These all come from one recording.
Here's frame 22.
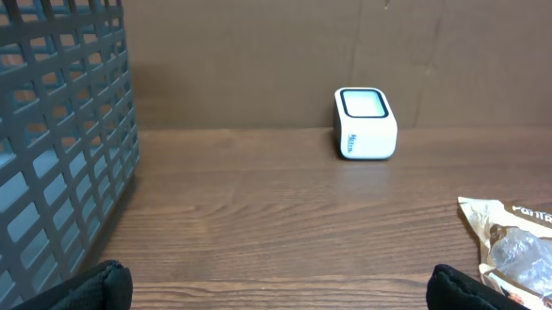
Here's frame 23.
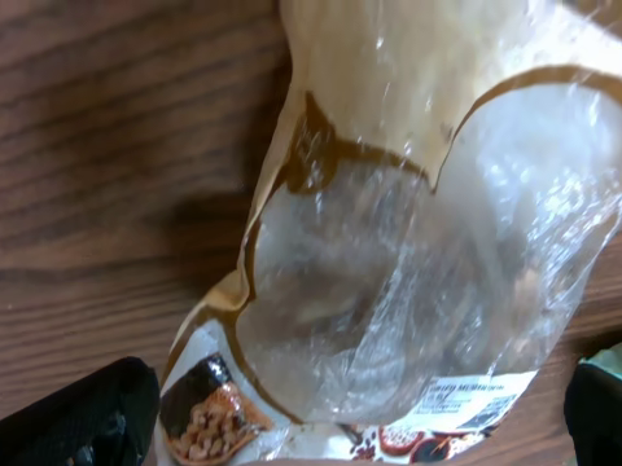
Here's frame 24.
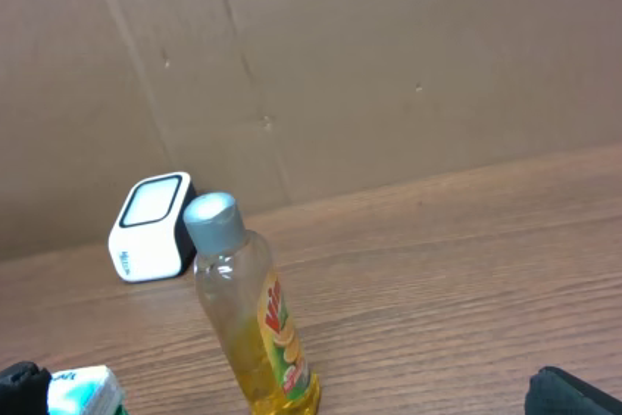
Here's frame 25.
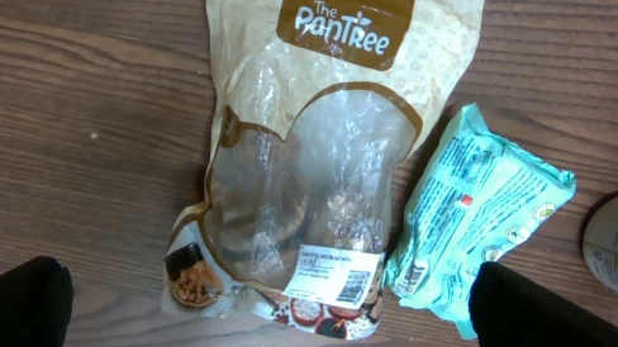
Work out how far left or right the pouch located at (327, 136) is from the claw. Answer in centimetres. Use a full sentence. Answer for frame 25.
I need to move sideways to line up with the pouch located at (327, 136), and the move is 3.5 cm right.

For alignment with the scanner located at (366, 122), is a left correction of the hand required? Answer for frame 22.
no

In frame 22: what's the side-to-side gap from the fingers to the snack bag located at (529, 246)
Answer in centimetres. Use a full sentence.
Seen from the wrist camera, the snack bag located at (529, 246) is offset from the fingertips by 23.5 cm right.

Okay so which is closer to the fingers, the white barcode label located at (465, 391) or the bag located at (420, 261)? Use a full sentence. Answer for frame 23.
Of the white barcode label located at (465, 391) and the bag located at (420, 261), the one the claw is nearest to is the bag.

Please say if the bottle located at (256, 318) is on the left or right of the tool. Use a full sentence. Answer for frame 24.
Relative to the end effector, the bottle located at (256, 318) falls on the left.

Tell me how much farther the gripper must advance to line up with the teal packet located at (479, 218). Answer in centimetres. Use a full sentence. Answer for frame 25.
Projected onto the approach axis, the distance from the fingertips to the teal packet located at (479, 218) comes to 11.6 cm.

